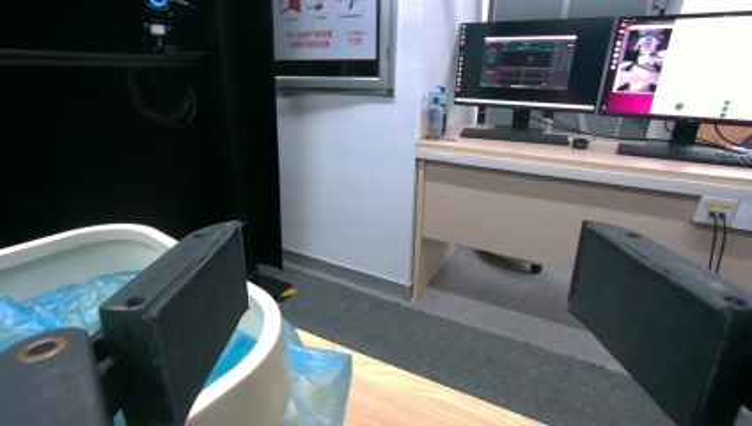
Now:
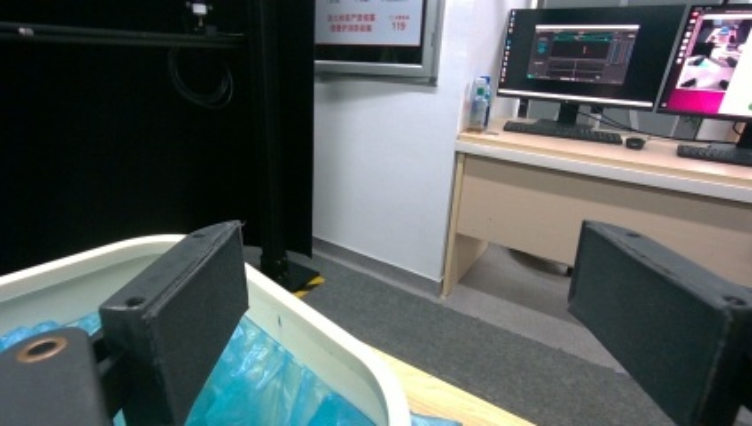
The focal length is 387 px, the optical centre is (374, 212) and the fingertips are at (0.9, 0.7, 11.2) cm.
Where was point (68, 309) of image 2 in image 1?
[23, 289]
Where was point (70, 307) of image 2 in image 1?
[25, 288]
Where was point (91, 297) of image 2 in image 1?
[44, 279]
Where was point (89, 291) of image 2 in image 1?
[42, 274]
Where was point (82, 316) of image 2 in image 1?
[37, 296]
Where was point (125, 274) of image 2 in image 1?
[77, 260]
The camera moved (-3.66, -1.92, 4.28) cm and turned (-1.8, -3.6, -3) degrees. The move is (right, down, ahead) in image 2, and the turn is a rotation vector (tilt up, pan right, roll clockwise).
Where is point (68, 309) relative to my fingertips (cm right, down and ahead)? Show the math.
Same point in image 1: (23, 289)
Lens distortion: small
Without the rotation = (23, 289) rotated by (1.8, 3.6, 3) degrees = (64, 256)
Parallax in y = 256 - 309 = -53 px
Pixels from centre = 256 - 212 = 44 px
Depth = (focal length × move down - pixels from centre × move ahead) / parallax = (387 × (-1.92) - 44 × 4.28) / (-53) = (-743.04 - 188.32) / (-53) = -931.36 / (-53) = 17.6 cm
Right of the camera ≈ -14.1 cm
Down from the camera ≈ 4.5 cm
Offset = (right, down, depth) - fingertips = (-14.1, 4.5, 17.6) - (0.9, 0.7, 11.2) = (-15.0, 3.8, 6.4) cm
Between the fingers? no
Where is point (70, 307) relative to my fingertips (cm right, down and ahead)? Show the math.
Same point in image 1: (25, 288)
Lens distortion: small
Without the rotation = (25, 288) rotated by (1.8, 3.6, 3) degrees = (65, 255)
Parallax in y = 255 - 307 = -52 px
Pixels from centre = 255 - 212 = 43 px
Depth = (focal length × move down - pixels from centre × move ahead) / parallax = (387 × (-1.92) - 43 × 4.28) / (-52) = (-743.04 - 184.04) / (-52) = -927.08 / (-52) = 17.8 cm
Right of the camera ≈ -14.2 cm
Down from the camera ≈ 4.4 cm
Offset = (right, down, depth) - fingertips = (-14.2, 4.4, 17.8) - (0.9, 0.7, 11.2) = (-15.1, 3.7, 6.6) cm
Between the fingers? no
